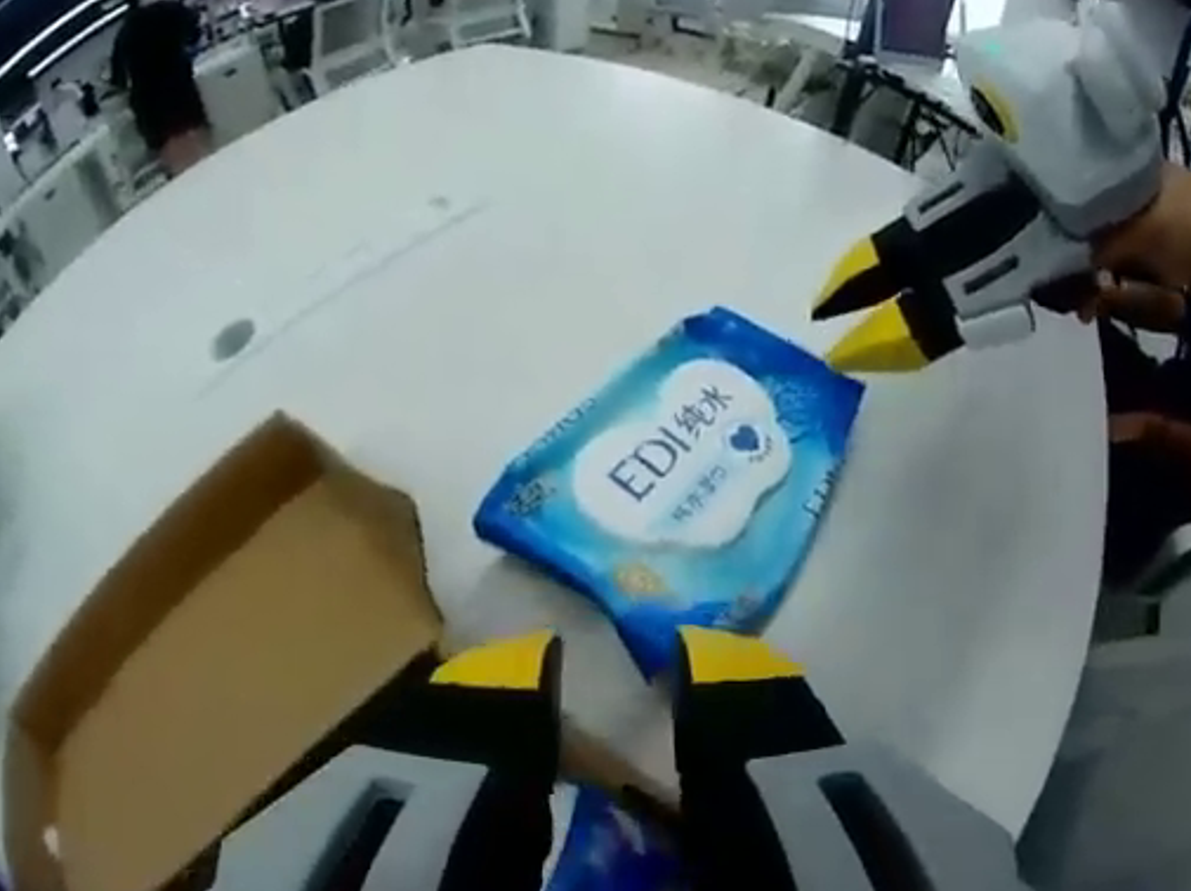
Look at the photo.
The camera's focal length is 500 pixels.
Is the blue wipes pack at (675, 493) more than 280 millimetres wide, edge to edge? (yes/no)

No.

What's the camera's distance to the blue wipes pack at (675, 493)?

The camera is 200 millimetres from the blue wipes pack at (675, 493).

the depth at the brown cardboard shoe box?

Close to 155 millimetres.

